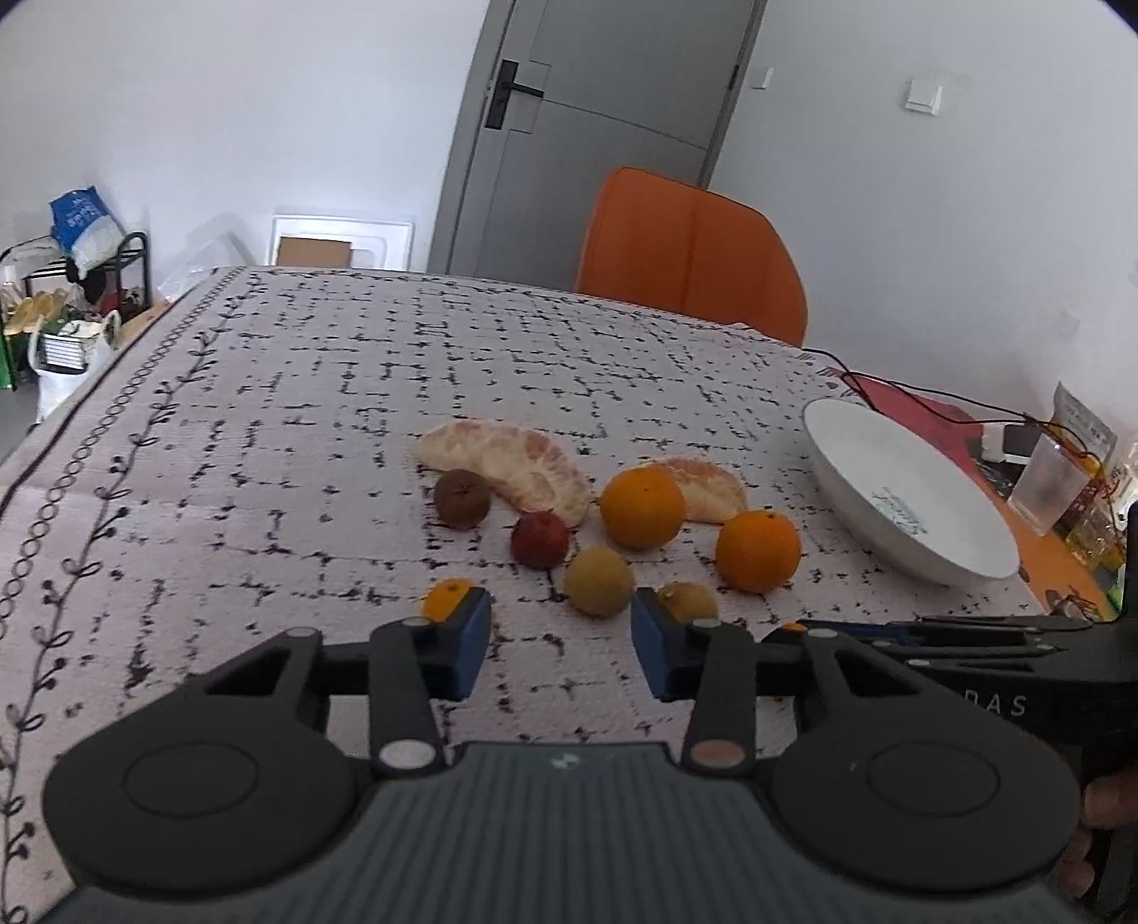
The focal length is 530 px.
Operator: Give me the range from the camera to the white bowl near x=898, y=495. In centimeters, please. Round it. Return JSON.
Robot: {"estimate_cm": 36}
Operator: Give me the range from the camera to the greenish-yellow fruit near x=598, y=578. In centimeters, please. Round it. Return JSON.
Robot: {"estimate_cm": 20}
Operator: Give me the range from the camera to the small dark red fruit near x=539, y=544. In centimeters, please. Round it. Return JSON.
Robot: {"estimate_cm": 21}
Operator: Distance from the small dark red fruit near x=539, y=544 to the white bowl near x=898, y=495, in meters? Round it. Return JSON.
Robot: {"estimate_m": 0.31}
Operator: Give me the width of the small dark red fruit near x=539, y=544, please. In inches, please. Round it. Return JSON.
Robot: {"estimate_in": 1}
